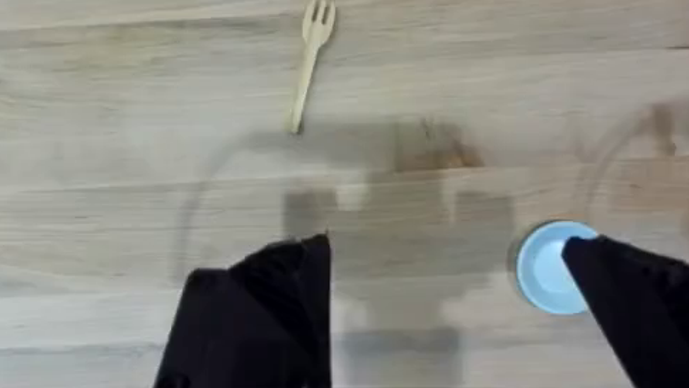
estimated 3D distance, the surface at (511,61) to the surface at (527,358): 10.1 inches.
viewer distance to the surface at (169,128): 17.3 inches.
the surface at (511,61) z distance from camera: 17.4 inches.
spatial distance the surface at (388,225) to the surface at (50,288): 11.9 inches.
the surface at (614,363) depth from viewpoint: 17.7 inches.
lens-to-surface at (388,225) distance: 17.5 inches.
range the surface at (357,115) to the surface at (614,363): 12.2 inches.
